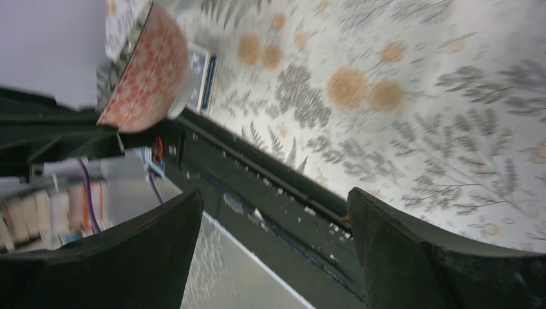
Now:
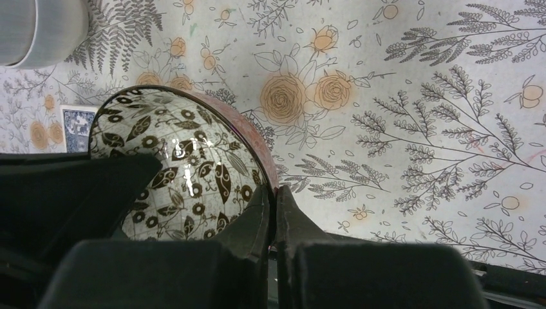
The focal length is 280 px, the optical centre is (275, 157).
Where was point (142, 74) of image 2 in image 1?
[246, 34]
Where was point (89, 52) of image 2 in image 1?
[212, 4]
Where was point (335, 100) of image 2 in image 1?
[385, 103]
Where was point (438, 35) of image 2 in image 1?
[487, 78]
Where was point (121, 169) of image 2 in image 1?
moved
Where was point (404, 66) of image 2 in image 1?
[449, 95]
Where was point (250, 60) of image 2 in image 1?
[331, 50]
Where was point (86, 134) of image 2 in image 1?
[198, 68]
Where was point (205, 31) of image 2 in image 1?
[303, 14]
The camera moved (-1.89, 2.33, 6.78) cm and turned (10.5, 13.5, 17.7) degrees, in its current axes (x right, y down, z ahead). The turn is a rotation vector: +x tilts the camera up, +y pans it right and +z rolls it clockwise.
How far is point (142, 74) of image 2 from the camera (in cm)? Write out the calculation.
In image 1: (246, 34)
Lens distortion: small
With the camera's turn undone = (246, 34) rotated by (-10.5, -13.5, -17.7) degrees = (152, 109)
Shift in y = 109 - 74 = 35 px
Pixels from centre = 109 - 157 = -48 px
Depth = (focal length × move down - pixels from centre × move ahead) / shift = (280 × 2.33 - (-48) × 6.78) / 35 = (652.4 - (-325.44)) / 35 = 977.84 / 35 = 27.9 cm
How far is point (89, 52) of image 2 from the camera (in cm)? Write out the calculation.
In image 1: (212, 4)
Lens distortion: small
With the camera's turn undone = (212, 4) rotated by (-10.5, -13.5, -17.7) degrees = (107, 89)
Shift in y = 89 - 52 = 37 px
Pixels from centre = 89 - 157 = -68 px
Depth = (focal length × move down - pixels from centre × move ahead) / shift = (280 × 2.33 - (-68) × 6.78) / 37 = (652.4 - (-461.04)) / 37 = 1113.44 / 37 = 30.1 cm
